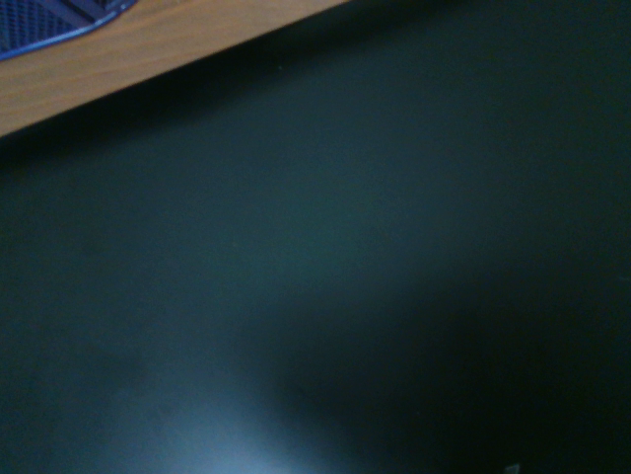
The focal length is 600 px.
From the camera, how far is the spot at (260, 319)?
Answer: ~0.22 m
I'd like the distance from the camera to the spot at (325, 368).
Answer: ~0.22 m
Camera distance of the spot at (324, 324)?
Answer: ~0.22 m
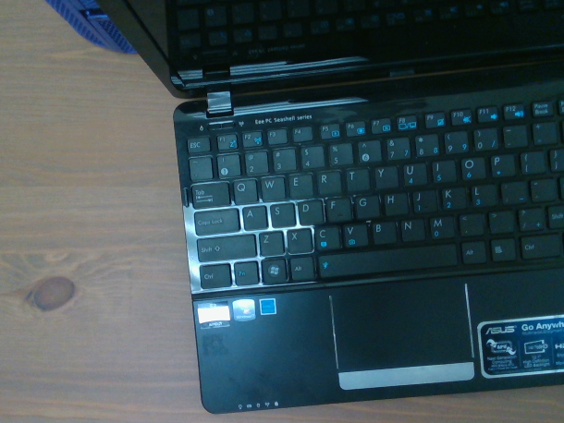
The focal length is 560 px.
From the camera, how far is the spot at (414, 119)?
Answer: ~0.32 m
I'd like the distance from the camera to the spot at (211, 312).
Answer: ~0.32 m
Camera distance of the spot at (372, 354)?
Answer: ~0.31 m
